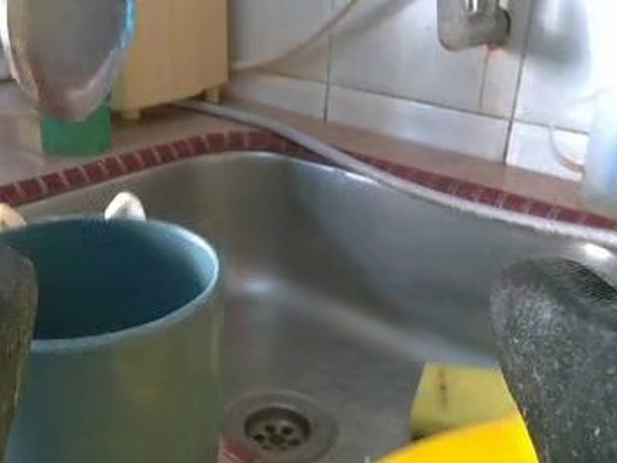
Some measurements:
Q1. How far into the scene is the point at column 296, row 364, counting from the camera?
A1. 59.2 centimetres.

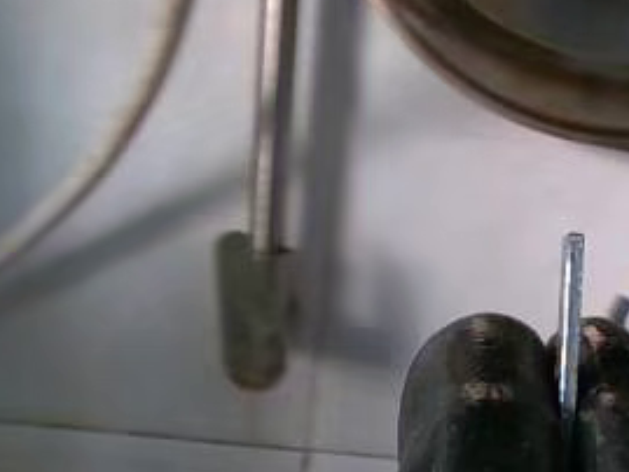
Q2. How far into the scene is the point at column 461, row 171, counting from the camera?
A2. 43.7 centimetres.

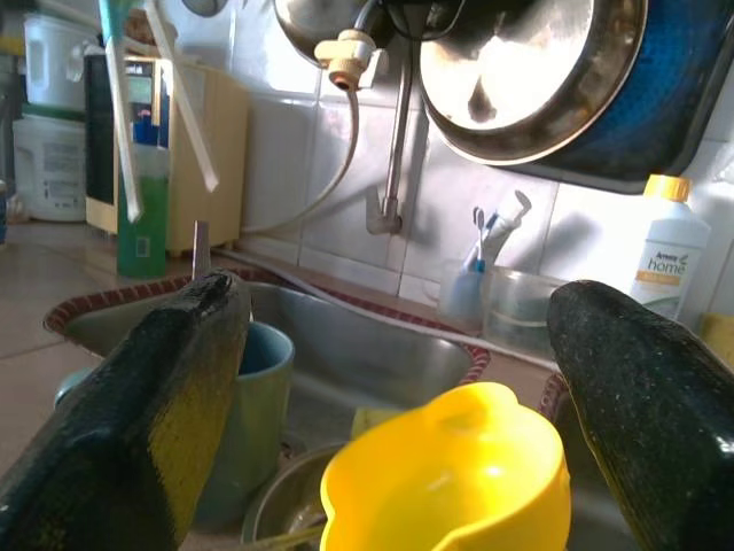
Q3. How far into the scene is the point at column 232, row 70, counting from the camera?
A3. 79.9 centimetres.

